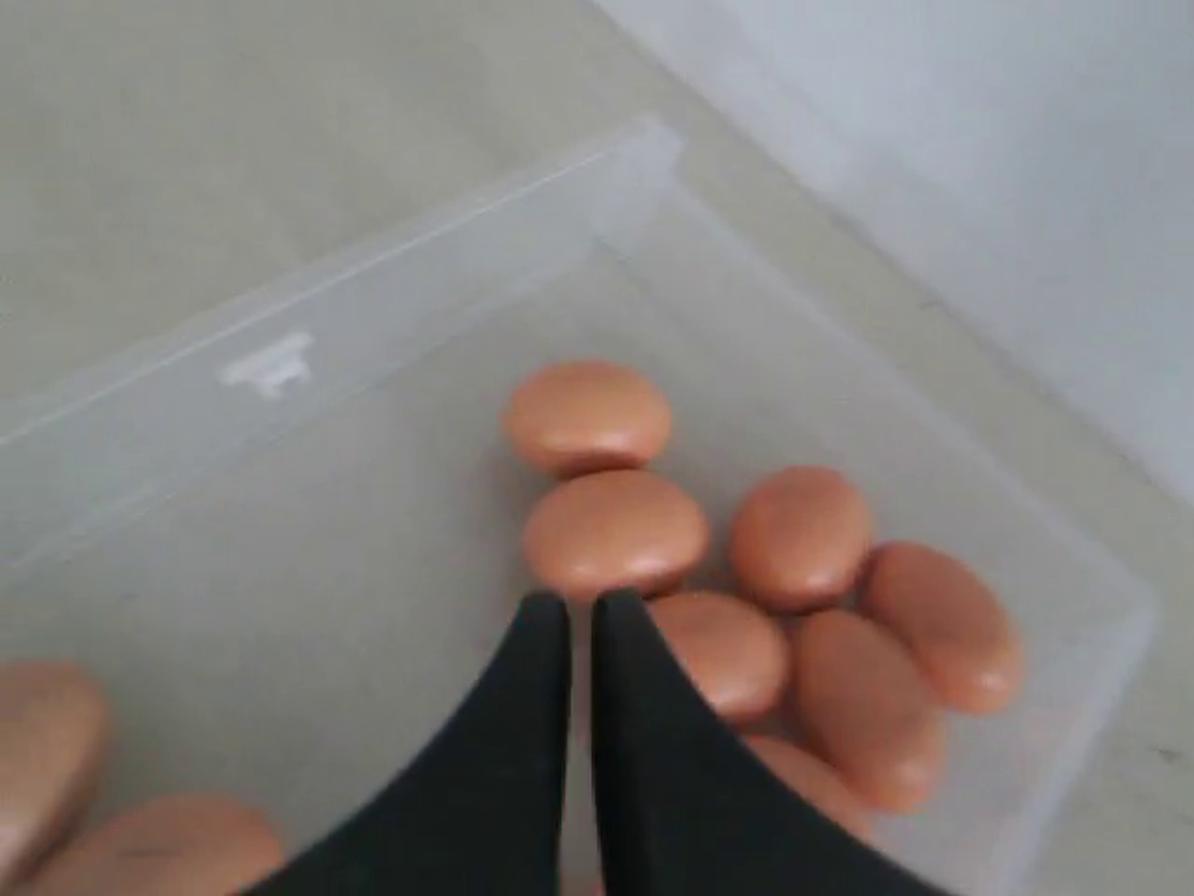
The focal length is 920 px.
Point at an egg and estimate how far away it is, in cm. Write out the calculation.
Position in the image: (614, 529)
Edges: (520, 542), (706, 524)
Size in pixels = sqrt((706 - 520)**2 + (542 - 524)**2) = 187 px
Physical size ~ 5.6 cm
Distance = focal length * physical size / size in pixels = 920 * 5.6 / 187 = 27.6 cm
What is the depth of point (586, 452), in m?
0.29
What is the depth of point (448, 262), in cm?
31.8
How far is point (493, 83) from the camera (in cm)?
44.7
